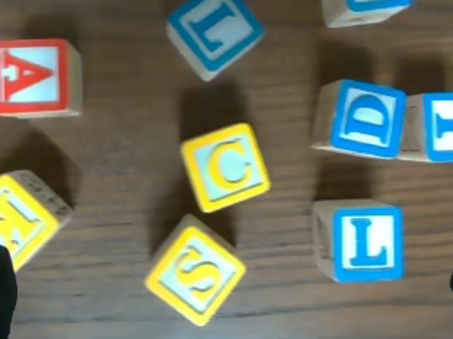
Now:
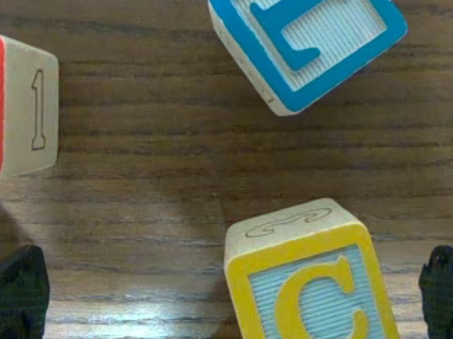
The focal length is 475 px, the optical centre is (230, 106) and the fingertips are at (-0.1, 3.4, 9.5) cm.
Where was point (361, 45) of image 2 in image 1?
[243, 40]
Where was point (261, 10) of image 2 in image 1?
[194, 24]
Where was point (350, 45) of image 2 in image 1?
[237, 40]
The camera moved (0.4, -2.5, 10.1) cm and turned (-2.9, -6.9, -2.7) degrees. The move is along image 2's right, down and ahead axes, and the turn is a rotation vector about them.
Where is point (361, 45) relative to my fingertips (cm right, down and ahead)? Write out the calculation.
Match in image 1: (243, 40)
Lens distortion: small
Corrected for the turn = (243, 40) rotated by (2.9, 6.9, 2.7) degrees = (305, 16)
Shift in x = 305 − 361 = -56 px
Pixels from centre = 305 − 230 = 75 px
Depth = (focal length × move right − pixels from centre × move ahead) ÷ shift = (475 × 0.4 − 75 × 10.1) ÷ (-56) = (190 − 757.5) ÷ (-56) = -567.5 ÷ (-56) = 10.1 cm
Right of the camera = (x − centre x) × depth ÷ focal length = (361 − 230) × 10.1 ÷ 475 = 2.8 cm
Down from the camera = (y − centre y) × depth ÷ focal length = (45 − 106) × 10.1 ÷ 475 = -1.3 cm
Offset = (right, down, depth) − fingertips = (2.8, -1.3, 10.1) − (-0.1, 3.4, 9.5) = (2.9, -4.7, 0.6) cm
Between the fingers? no
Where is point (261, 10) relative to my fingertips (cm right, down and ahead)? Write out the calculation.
Match in image 1: (194, 24)
Lens distortion: small
Corrected for the turn = (194, 24) rotated by (2.9, 6.9, 2.7) degrees = (256, -1)
Shift in y = -1 − 10 = -11 px
Pixels from centre = -1 − 106 = -107 px
Depth = (focal length × move down − pixels from centre × move ahead) ÷ shift = (475 × (-2.5) − (-107) × 10.1) ÷ (-11) = (-1187.5 − (-1080.7)) ÷ (-11) = -106.8 ÷ (-11) = 9.7 cm
Right of the camera = (x − centre x) × depth ÷ focal length = (261 − 230) × 9.7 ÷ 475 = 0.6 cm
Down from the camera = (y − centre y) × depth ÷ focal length = (10 − 106) × 9.7 ÷ 475 = -2.0 cm
Offset = (right, down, depth) − fingertips = (0.6, -2.0, 9.7) − (-0.1, 3.4, 9.5) = (0.7, -5.4, 0.2) cm
Between the fingers? no
